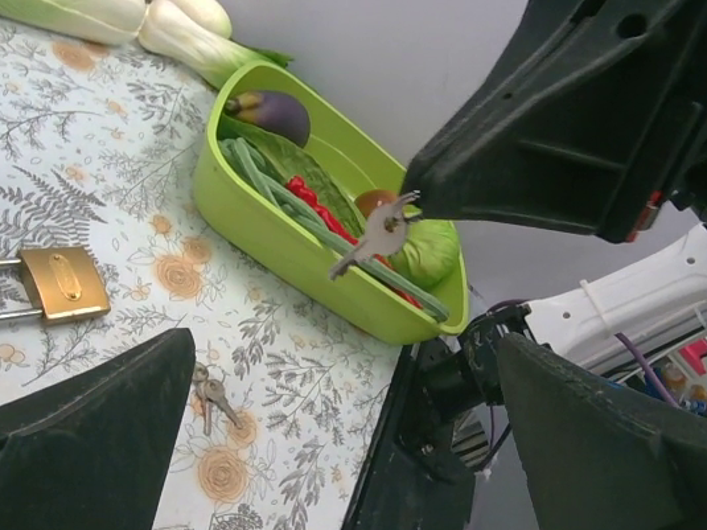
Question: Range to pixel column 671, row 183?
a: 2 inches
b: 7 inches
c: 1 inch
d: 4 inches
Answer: b

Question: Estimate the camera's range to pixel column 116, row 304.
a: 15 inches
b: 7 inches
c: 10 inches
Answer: a

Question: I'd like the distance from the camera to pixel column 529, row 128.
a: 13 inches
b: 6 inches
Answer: b

